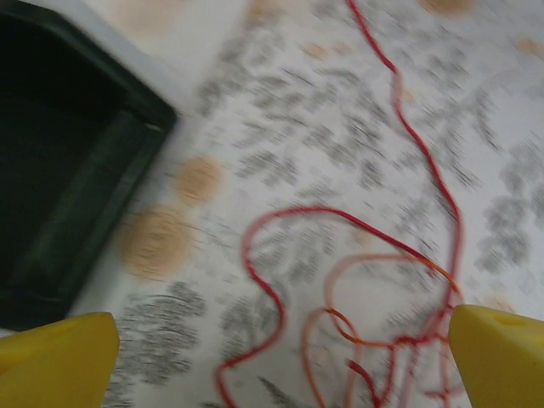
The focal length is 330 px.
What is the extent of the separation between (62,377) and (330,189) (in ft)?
0.477

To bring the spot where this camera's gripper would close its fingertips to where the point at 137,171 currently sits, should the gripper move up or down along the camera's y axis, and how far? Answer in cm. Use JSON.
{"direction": "up", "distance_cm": 5.0}

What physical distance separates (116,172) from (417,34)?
8.35 inches

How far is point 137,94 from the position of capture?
156mm

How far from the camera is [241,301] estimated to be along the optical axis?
166mm

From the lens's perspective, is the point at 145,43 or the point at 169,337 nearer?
the point at 169,337

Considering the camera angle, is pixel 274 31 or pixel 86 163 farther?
pixel 274 31

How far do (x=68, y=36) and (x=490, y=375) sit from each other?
18.5cm

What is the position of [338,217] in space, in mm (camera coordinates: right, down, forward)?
(35, 7, 180)

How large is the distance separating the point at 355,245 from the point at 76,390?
0.438 feet

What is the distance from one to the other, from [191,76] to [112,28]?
7.7 cm

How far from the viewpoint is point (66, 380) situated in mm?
74

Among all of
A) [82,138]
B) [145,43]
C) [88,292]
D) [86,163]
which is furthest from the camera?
[145,43]

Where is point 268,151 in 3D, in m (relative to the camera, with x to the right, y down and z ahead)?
(-0.004, -0.031, 0.197)

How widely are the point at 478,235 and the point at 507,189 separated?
1.33 inches

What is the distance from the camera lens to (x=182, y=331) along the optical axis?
0.531 ft

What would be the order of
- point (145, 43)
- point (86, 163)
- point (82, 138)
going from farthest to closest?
point (145, 43)
point (82, 138)
point (86, 163)

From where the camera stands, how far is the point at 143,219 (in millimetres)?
184

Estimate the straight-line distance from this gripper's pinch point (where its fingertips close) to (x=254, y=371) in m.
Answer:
0.075

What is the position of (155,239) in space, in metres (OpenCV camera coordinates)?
(-0.065, 0.019, 0.180)

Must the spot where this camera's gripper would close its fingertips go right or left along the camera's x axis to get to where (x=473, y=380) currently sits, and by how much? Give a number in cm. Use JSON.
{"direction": "right", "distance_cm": 4.9}

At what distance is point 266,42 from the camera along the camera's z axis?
228 mm

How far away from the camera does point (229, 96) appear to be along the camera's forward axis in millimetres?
212

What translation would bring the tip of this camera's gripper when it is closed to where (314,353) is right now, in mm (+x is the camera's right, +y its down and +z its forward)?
(17, 36, 62)

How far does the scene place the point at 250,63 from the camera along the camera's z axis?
222 mm

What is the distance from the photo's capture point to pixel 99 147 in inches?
5.71

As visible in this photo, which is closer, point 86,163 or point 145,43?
point 86,163
